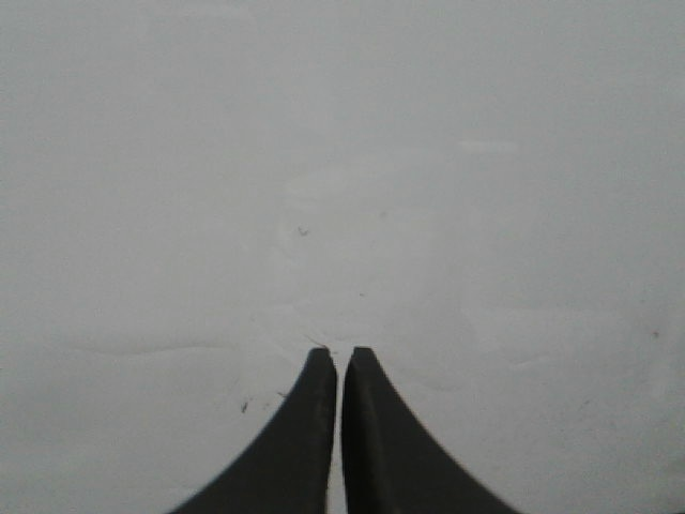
**Question:** Next: depth of the spot at pixel (31, 474) minus depth of the spot at pixel (394, 457). (Unit: centimeters) No need to be exact.
**Answer:** 14cm

**Question:** Measure the spot at pixel (400, 393) to the spot at pixel (36, 268), straight line. (Unit: centimeters) No need to be exact.
**Answer:** 15cm

**Question:** Depth reading at the spot at pixel (36, 268)? (Unit: centimeters) No need to be exact.
**Answer:** 19cm

